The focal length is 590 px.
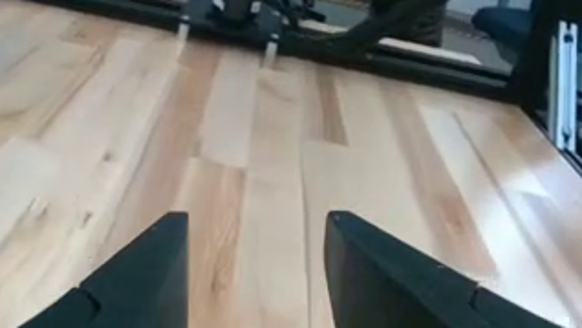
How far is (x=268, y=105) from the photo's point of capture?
569 mm

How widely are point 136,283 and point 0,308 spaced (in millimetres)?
241

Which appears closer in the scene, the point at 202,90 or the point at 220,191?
the point at 220,191

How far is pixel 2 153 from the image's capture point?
0.39 metres

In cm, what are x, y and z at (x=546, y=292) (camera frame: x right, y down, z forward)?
(16.3, 8.2, 41.3)

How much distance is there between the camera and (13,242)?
1.037ft

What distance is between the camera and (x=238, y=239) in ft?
1.23

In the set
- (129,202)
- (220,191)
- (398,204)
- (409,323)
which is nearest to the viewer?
(409,323)

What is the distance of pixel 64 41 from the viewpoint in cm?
58.8

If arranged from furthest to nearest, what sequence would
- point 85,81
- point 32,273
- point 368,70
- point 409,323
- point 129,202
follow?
point 368,70 > point 85,81 > point 129,202 > point 32,273 > point 409,323

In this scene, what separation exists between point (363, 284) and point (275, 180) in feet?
1.18

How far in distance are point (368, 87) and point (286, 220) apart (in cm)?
31.9

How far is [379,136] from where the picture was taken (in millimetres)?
571

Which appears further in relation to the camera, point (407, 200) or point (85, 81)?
point (85, 81)

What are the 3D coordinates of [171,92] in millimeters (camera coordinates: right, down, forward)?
(-112, -67, 541)

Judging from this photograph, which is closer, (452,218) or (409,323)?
(409,323)

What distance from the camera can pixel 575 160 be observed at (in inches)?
24.92

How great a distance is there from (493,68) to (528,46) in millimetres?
69

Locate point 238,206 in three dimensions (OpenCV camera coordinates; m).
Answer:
(-0.037, 0.028, 0.406)

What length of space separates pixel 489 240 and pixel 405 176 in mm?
88

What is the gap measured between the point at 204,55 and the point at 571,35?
404 millimetres

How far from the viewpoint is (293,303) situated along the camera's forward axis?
33.6cm

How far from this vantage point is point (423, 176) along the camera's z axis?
519mm
